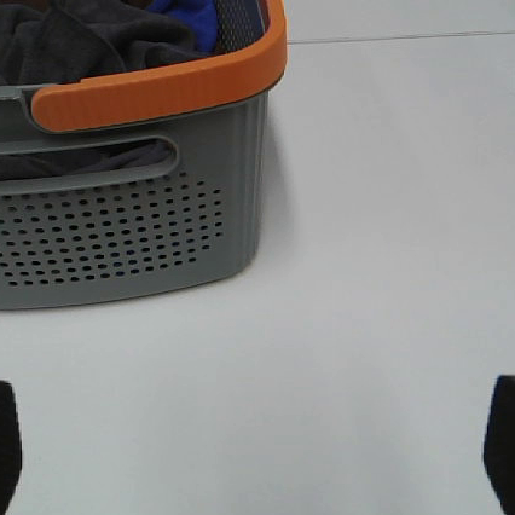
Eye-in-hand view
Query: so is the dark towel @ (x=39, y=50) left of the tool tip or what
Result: yes
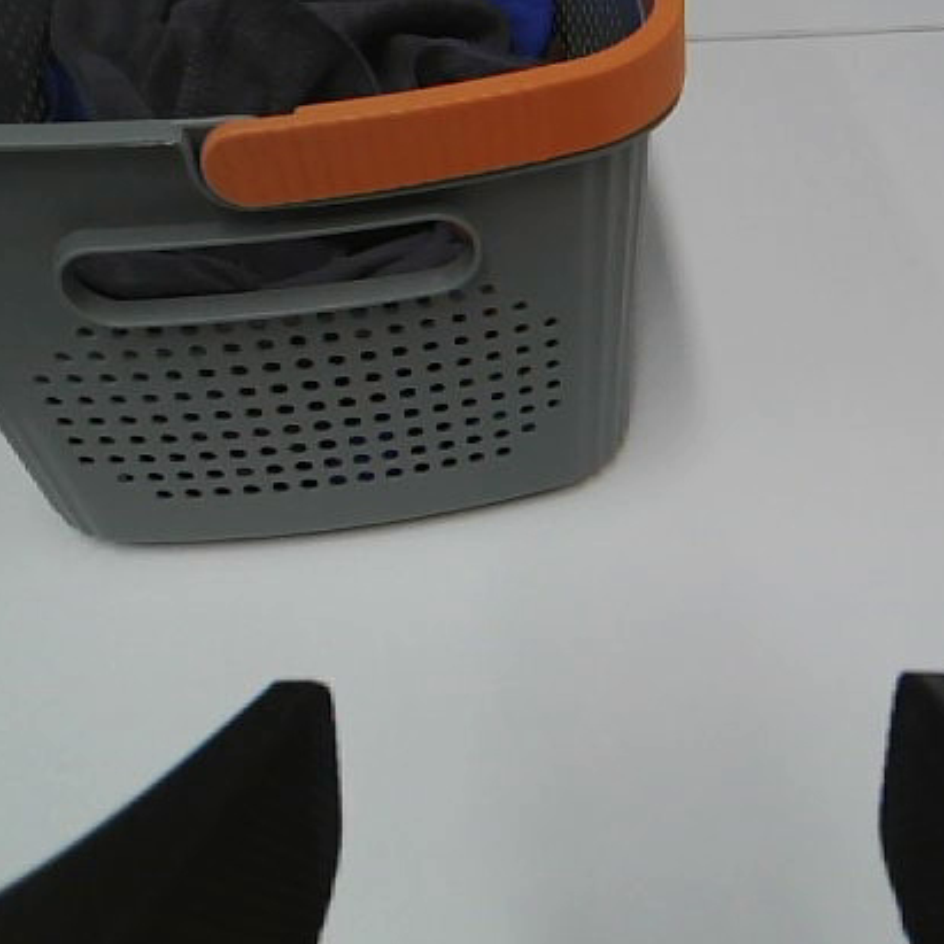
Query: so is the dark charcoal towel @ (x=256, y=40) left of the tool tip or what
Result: yes
